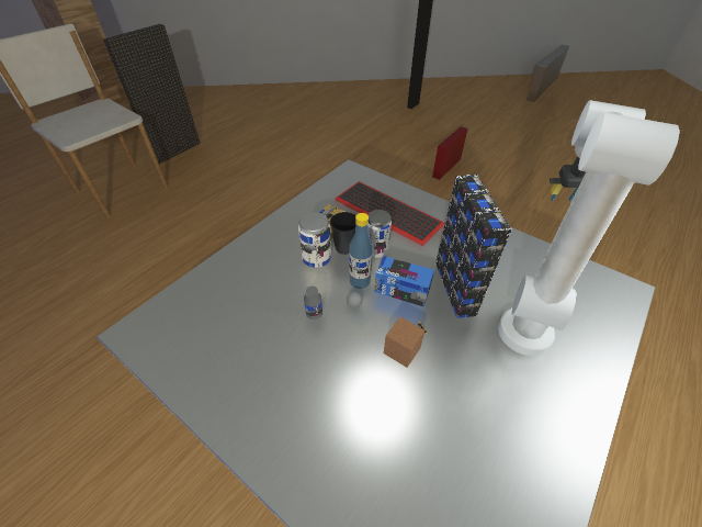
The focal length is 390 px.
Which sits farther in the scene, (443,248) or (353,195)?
(353,195)

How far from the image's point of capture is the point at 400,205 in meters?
1.30

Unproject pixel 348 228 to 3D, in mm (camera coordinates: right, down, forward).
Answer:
(-8, -105, 1175)

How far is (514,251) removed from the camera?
3.864 ft

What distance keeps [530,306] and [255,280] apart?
70.9 centimetres

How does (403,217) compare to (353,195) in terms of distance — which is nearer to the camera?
(403,217)

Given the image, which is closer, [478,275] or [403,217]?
[478,275]

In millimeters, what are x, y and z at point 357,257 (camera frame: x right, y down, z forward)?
(15, -15, 988)

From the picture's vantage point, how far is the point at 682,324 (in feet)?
5.80

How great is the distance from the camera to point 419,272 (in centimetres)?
100.9

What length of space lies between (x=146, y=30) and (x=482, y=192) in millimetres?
2323

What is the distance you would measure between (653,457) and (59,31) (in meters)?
3.26

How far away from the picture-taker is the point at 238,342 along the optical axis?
95.5 centimetres

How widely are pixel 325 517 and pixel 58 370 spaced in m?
1.46

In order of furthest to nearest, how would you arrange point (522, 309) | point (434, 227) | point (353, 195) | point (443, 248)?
point (353, 195) > point (434, 227) > point (443, 248) > point (522, 309)

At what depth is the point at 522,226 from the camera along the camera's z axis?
2230 millimetres

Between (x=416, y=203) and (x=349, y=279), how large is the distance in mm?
418

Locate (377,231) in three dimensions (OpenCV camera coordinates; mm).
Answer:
(75, -90, 1074)

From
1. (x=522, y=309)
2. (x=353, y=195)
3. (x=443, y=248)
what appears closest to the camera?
(x=522, y=309)

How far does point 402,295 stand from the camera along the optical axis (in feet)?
3.39

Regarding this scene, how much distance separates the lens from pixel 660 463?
1.36 meters

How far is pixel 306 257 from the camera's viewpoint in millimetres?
1102

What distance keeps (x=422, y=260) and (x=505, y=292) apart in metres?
0.24
